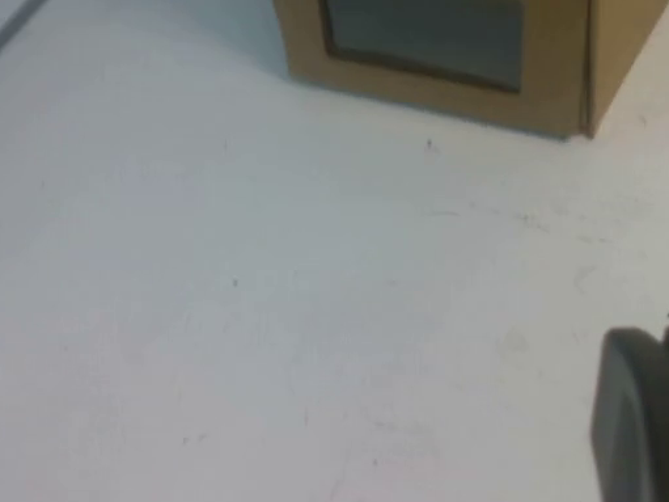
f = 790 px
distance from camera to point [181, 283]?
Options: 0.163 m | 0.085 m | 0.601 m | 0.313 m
0.601 m
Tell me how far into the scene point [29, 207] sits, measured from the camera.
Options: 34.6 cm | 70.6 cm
70.6 cm
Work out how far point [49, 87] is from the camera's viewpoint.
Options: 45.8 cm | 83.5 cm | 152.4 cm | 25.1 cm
83.5 cm
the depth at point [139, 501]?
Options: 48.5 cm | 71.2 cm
48.5 cm
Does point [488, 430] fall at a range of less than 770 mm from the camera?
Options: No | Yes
Yes
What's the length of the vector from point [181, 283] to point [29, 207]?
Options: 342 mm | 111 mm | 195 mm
195 mm
